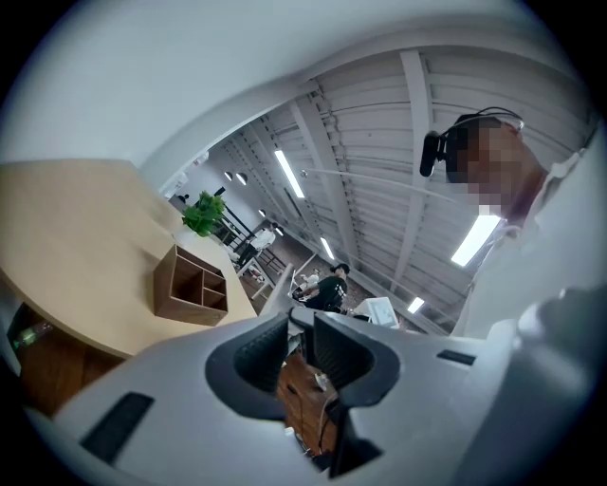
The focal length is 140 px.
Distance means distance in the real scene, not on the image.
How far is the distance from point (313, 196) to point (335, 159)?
168.1 cm

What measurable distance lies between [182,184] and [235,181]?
3.211 m

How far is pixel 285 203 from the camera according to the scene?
15.562 feet

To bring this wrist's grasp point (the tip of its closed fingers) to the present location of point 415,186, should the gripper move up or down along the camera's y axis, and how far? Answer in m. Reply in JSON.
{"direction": "up", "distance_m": 0.689}

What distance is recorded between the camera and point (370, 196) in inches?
94.20

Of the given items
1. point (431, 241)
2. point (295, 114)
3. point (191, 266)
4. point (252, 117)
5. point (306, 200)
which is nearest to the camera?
point (191, 266)

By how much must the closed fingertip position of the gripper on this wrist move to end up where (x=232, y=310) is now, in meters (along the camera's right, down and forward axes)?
(-0.297, 0.224, 0.409)

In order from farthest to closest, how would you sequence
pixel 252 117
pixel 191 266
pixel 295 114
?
pixel 295 114
pixel 252 117
pixel 191 266

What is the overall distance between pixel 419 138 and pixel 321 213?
3.466 metres

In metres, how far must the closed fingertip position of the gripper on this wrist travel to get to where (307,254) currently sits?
4.735

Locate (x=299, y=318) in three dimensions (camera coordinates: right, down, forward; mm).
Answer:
(-6, 111, 197)

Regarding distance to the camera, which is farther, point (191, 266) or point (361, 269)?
point (361, 269)

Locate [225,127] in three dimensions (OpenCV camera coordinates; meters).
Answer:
(-0.753, -1.113, 1.054)

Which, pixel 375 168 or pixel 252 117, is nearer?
pixel 252 117

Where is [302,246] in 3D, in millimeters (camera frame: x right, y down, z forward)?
(-52, 110, 4962)

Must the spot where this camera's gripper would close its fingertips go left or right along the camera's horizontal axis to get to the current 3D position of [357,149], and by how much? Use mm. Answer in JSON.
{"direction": "right", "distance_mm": 790}

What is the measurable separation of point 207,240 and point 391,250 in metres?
3.550

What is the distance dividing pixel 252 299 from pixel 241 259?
3.724 feet

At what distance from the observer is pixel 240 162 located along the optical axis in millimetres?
4806

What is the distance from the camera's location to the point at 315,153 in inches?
80.21

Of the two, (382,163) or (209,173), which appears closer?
(382,163)

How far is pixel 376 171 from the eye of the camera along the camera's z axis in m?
1.909

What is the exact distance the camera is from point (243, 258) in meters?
3.397

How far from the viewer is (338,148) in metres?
2.064

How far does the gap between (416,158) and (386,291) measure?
13.292ft

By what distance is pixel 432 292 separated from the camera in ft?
9.058

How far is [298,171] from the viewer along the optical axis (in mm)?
3456
